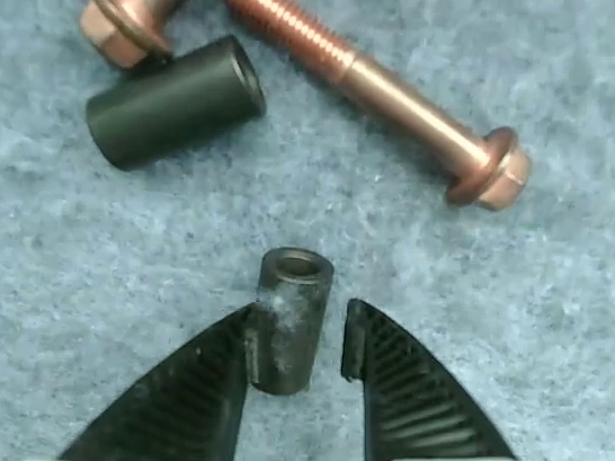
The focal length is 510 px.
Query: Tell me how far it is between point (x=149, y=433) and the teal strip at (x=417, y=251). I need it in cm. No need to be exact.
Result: I don't see the teal strip anywhere in the frame.
Query: Give the pixel coordinates of a larger black sleeve.
Result: (x=177, y=103)
Query: Point (x=76, y=250) or point (x=65, y=413): which one is nearer the camera?
Result: point (x=76, y=250)
Query: quick q: point (x=515, y=444) under 20 centimetres from the cam? True or false?
Result: true
Query: Do you see a small dark sleeve anywhere? True or false?
Result: true
